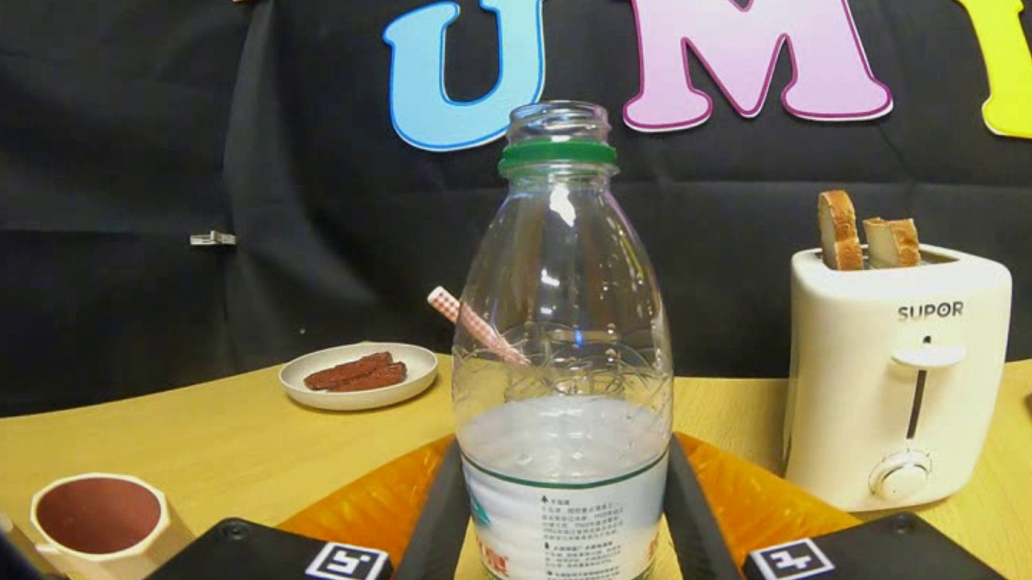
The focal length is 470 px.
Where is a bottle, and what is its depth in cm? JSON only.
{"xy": [561, 376], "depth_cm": 10.1}
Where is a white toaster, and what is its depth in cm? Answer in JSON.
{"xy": [899, 326], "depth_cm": 17.7}
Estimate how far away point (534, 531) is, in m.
0.095
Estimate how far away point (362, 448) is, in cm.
35.1
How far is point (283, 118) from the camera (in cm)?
86.9
